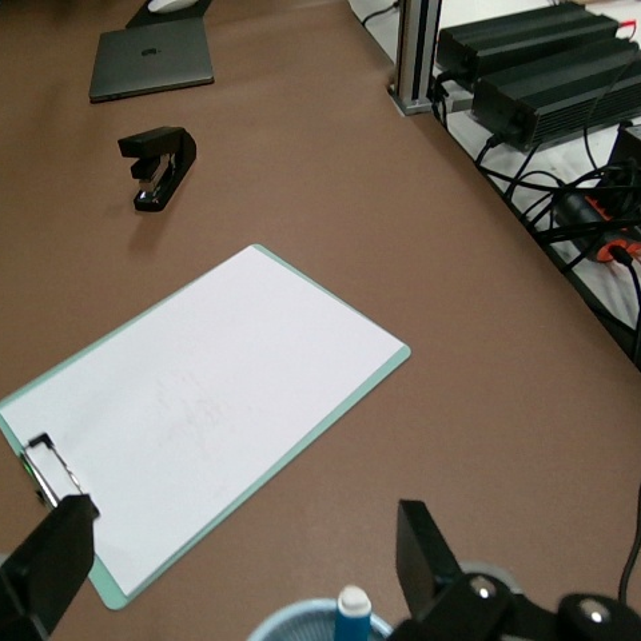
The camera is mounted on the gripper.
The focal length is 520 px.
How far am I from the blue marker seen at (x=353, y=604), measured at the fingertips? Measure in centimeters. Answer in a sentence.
The blue marker seen at (x=353, y=604) sits 9.6 centimetres from the gripper's fingertips.
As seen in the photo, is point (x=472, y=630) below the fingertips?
Yes.
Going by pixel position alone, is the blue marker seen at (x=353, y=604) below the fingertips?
Yes.
